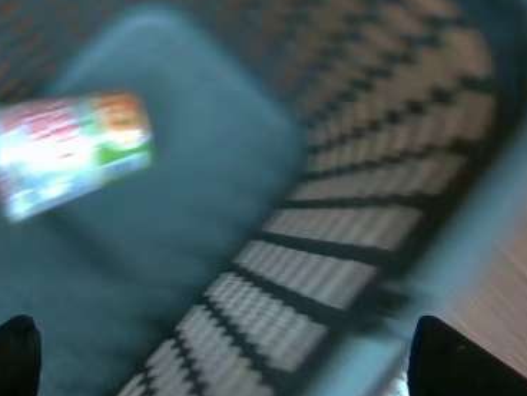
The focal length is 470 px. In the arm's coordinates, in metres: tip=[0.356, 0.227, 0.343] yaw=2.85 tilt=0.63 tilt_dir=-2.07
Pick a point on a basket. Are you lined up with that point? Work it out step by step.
Basket: pixel (338, 66)
Going straight down, the gripper lands at: (164, 272)
Offset right in the image ≈ 0.117 m
Offset up in the image ≈ 0.151 m
Image right, in the arm's axes = (cos(yaw), sin(yaw)) = (cos(2.85), sin(2.85)) = (-0.958, 0.287)
Image up, in the arm's axes = (-sin(yaw), cos(yaw)) = (-0.287, -0.958)
Move = offset right × image right + offset up × image up = 0.117 × (-0.958, 0.287) + 0.151 × (-0.287, -0.958) = (-0.155, -0.111) m
Goal = tip + move = (0.356, 0.227) + (-0.155, -0.111) = (0.201, 0.116) m
Distance to move = √((-0.155)² + (-0.111)²) = 0.191 m
Lined up (within 0.02 m)? 0.191 ≥ 0.02, so no
